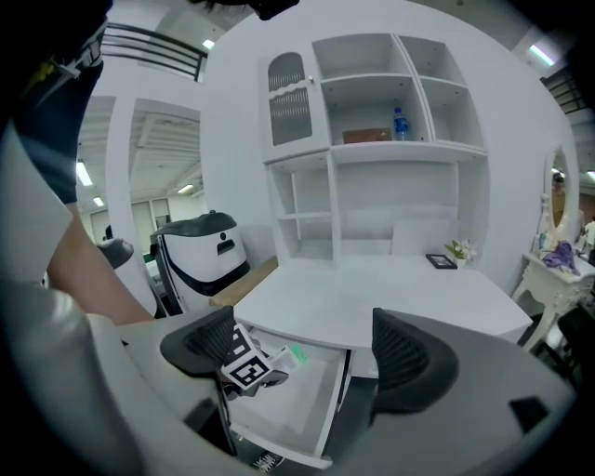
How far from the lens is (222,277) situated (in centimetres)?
89.7

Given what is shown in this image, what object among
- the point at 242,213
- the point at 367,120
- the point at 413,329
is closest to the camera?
the point at 413,329

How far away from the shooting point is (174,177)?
3713 mm

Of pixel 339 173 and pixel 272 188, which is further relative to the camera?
pixel 339 173

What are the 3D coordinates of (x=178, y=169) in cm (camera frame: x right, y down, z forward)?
(-366.1, -202.8, 322.2)

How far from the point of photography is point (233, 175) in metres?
1.19

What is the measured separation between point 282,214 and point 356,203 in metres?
0.45

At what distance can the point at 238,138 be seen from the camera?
1.06 meters

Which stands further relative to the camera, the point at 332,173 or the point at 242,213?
the point at 242,213

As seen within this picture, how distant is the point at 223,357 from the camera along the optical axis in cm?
6.7

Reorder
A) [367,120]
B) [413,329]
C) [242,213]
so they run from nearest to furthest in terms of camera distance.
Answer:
[413,329], [367,120], [242,213]

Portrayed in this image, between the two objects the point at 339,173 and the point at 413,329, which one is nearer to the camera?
the point at 413,329

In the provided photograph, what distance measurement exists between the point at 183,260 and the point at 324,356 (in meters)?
0.93

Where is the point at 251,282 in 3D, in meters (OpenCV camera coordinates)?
(-0.279, 0.264, 0.774)

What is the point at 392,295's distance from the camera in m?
0.42

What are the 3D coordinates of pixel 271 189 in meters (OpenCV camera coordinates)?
(-0.137, -0.230, 0.652)

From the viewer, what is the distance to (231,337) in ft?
0.26

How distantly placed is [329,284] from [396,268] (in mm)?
342

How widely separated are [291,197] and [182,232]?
2.332 feet

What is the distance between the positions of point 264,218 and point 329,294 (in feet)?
2.80

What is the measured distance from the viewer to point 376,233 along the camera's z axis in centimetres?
79.2

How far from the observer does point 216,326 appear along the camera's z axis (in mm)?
65

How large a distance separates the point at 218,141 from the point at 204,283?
1361 millimetres
